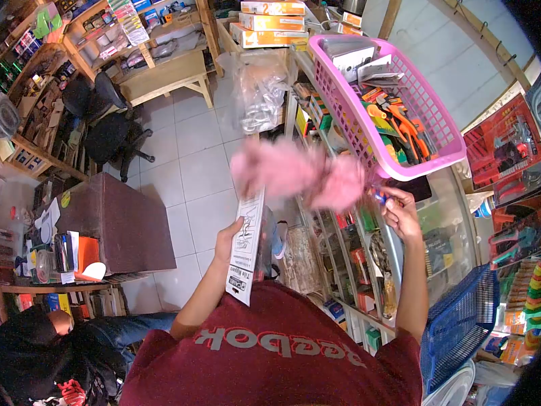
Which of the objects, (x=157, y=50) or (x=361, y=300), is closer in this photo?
(x=361, y=300)

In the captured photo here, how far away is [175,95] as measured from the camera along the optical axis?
1821 millimetres

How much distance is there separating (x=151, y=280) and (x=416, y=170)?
5.682ft

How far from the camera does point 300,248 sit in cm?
124.1

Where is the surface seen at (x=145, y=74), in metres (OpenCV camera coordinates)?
(-1.160, -1.239, 1.416)

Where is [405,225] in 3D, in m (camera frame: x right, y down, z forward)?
(0.281, 0.046, 0.361)

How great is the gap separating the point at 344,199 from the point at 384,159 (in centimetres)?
10.1

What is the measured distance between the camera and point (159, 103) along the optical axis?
69.56 inches

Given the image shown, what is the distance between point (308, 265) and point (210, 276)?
92.4 centimetres

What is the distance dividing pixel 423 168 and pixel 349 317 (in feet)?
3.114

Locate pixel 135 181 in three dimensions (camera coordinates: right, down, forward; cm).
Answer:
(-120.5, -19.4, 157.3)

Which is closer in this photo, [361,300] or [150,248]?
[361,300]

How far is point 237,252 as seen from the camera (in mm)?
354

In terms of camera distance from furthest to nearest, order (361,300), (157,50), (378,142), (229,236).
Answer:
(157,50), (361,300), (229,236), (378,142)

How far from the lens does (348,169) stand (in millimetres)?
298

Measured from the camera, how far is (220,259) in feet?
1.243

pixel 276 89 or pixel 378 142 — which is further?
pixel 276 89

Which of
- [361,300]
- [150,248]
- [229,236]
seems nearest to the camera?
[229,236]

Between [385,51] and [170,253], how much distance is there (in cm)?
162.1

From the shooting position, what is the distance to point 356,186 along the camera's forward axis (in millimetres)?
316

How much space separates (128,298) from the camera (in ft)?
4.147

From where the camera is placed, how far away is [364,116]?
1.069 ft

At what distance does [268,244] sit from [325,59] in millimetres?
608
